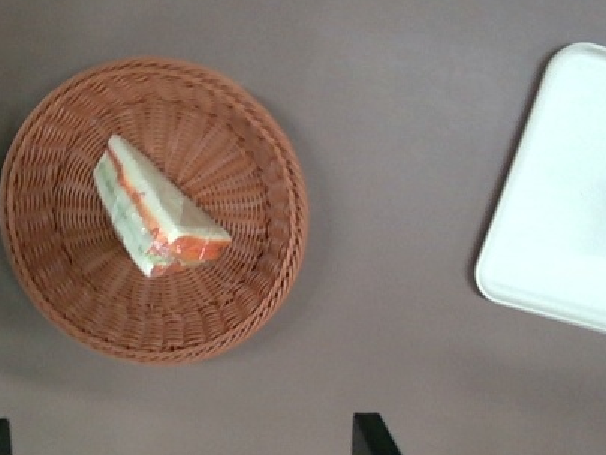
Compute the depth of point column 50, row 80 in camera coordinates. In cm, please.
56.4

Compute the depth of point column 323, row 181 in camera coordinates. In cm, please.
59.5

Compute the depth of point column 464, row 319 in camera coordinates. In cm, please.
63.0

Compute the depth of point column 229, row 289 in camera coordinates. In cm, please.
59.7

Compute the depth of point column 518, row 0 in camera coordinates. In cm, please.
56.6

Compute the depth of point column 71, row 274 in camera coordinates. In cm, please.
58.2

